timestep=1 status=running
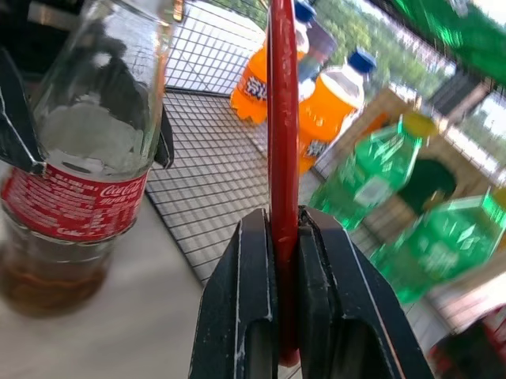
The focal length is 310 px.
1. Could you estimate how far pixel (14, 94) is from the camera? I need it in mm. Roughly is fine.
109 millimetres.
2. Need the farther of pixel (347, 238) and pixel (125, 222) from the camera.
Pixel (125, 222), it's more distant.
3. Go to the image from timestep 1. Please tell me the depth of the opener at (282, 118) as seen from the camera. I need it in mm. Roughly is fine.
It's 73 millimetres away.
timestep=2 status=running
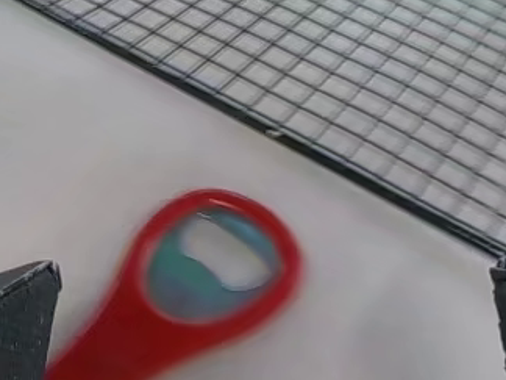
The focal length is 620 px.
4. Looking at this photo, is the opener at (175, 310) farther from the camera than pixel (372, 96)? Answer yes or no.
No
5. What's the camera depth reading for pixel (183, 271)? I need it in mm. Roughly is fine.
Looks like 166 millimetres.
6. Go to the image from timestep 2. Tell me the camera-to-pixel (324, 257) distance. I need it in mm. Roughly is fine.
Approximately 177 millimetres.
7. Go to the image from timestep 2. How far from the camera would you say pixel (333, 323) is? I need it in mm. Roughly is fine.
I'd say 163 millimetres.
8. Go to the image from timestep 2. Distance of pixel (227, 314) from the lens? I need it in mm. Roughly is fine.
The camera is 159 millimetres from pixel (227, 314).
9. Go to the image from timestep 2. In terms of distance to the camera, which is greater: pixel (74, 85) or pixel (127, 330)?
My answer is pixel (74, 85).
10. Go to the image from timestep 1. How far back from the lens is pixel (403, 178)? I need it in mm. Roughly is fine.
It's 272 millimetres away.
